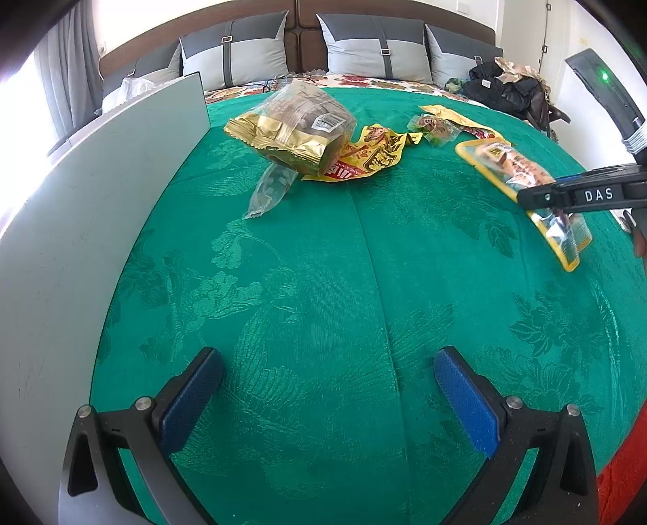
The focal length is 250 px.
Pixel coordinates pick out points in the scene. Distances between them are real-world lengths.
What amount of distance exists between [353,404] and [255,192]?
5.75 inches

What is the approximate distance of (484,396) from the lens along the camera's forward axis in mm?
65

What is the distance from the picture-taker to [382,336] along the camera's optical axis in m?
0.12

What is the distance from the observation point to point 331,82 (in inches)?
31.01

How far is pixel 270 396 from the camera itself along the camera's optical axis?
0.334 feet

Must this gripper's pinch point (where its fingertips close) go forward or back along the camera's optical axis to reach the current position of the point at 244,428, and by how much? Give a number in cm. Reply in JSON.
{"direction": "back", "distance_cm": 3.8}

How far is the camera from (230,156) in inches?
9.22

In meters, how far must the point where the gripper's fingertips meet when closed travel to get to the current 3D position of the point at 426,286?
0.06

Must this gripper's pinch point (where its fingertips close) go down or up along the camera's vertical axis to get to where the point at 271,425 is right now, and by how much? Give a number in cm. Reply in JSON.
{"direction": "down", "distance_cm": 3.0}

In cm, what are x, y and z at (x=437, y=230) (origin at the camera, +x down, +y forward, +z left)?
(-3.3, 16.1, -7.8)

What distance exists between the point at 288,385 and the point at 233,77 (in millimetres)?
1312

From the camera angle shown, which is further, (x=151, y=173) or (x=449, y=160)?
(x=449, y=160)

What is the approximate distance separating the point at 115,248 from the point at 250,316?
0.414 ft

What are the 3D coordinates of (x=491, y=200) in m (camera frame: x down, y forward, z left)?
(-0.072, 0.188, -0.154)

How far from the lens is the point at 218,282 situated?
0.455 ft

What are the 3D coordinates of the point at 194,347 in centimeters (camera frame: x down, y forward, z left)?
(3.6, 11.5, 7.0)

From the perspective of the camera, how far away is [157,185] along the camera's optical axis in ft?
0.62

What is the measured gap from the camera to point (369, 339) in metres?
0.12

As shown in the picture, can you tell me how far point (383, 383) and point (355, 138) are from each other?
0.25 m

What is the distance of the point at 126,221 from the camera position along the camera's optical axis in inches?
5.81

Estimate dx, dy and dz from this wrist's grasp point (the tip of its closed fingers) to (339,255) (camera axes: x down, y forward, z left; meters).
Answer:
(-0.048, 0.017, -0.008)

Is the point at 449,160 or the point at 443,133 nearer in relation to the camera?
the point at 449,160

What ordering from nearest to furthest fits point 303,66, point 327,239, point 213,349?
point 213,349
point 327,239
point 303,66

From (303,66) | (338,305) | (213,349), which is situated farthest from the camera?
(303,66)

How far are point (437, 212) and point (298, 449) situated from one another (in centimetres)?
17.9

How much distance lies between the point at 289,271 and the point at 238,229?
55mm

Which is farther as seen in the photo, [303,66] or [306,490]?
[303,66]
